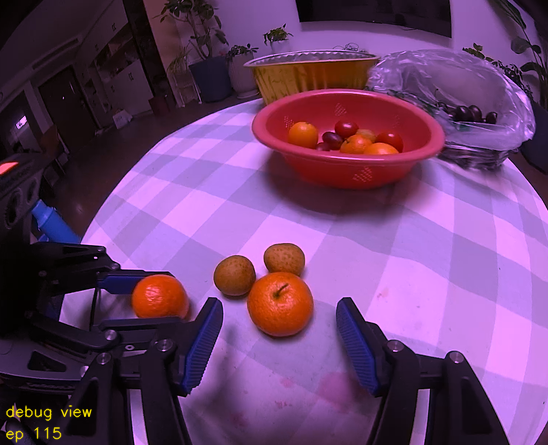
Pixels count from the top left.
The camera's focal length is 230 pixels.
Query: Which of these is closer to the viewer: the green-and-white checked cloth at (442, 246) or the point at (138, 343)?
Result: The point at (138, 343) is the nearer one.
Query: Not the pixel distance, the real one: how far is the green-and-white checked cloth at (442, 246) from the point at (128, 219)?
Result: Estimated: 0.332 m.
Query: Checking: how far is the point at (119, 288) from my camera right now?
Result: 0.131 m or so.
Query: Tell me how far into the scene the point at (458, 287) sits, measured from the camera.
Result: 0.119 m or so.
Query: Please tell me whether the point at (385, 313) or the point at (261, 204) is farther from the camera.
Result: Looks like the point at (261, 204).
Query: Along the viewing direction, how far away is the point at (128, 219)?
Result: Roughly 0.241 m from the viewpoint.
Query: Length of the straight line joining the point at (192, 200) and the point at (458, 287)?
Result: That's roughly 0.259 m.
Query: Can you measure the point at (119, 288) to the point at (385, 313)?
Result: About 0.184 m, straight-line.
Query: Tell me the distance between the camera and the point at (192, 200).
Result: 0.234 m from the camera.
